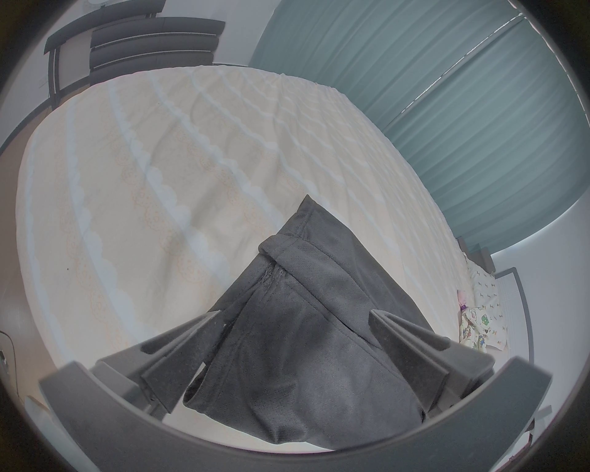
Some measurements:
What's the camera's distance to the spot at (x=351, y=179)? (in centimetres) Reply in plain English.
The range from the camera to the spot at (x=351, y=179) is 28.6 centimetres.
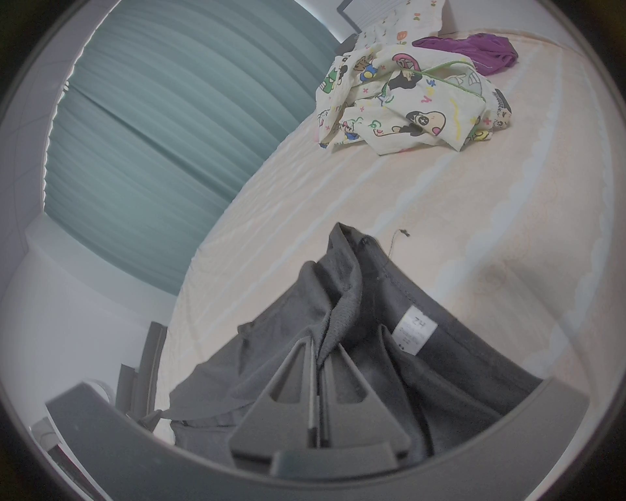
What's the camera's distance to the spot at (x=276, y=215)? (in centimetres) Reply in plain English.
The range from the camera to the spot at (x=276, y=215) is 32.9 centimetres.
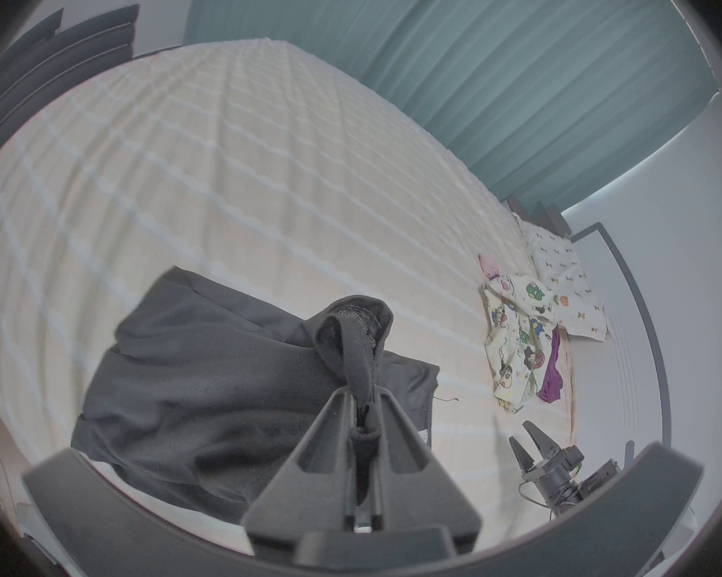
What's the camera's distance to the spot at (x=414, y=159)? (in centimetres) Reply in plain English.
The range from the camera to the spot at (x=414, y=159) is 57.8 centimetres.
